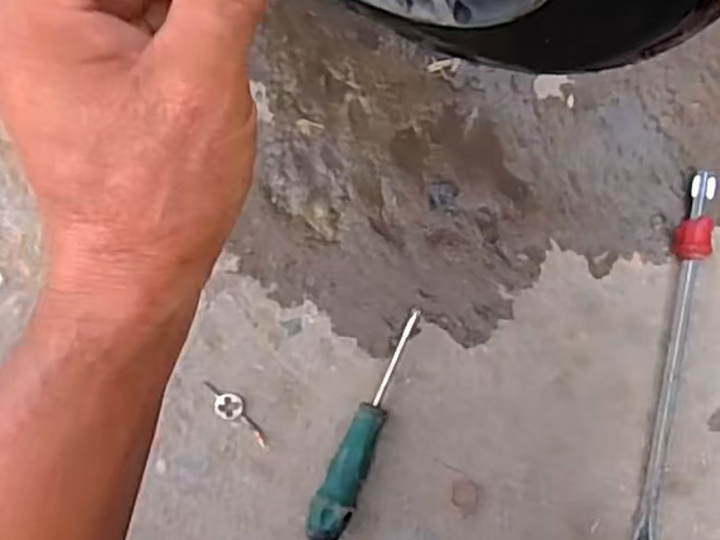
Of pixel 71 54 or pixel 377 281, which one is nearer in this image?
pixel 71 54

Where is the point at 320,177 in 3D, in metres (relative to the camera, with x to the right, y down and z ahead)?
(-0.026, -0.065, 0.553)

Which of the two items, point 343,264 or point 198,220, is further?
point 343,264

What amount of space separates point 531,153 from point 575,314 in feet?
0.39

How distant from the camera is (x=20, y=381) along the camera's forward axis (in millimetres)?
236

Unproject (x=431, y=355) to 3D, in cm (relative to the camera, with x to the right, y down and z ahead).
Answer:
(5.1, 6.0, 53.6)

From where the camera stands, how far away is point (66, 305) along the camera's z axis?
0.24m

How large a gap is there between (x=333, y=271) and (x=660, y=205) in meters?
0.24

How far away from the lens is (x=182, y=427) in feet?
1.80

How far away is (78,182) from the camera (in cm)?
22.7

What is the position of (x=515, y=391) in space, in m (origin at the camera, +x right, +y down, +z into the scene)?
(0.109, 0.085, 0.530)

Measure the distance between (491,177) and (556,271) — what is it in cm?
8.1

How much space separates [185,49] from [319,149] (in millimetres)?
330

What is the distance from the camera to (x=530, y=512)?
20.62 inches

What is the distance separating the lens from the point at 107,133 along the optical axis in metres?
0.22

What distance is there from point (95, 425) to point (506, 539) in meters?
0.36

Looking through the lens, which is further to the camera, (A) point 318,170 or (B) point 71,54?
(A) point 318,170

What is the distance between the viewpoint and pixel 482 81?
0.55 meters

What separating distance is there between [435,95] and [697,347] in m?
0.26

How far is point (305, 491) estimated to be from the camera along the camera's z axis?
537 mm

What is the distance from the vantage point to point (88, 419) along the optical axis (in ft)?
0.78
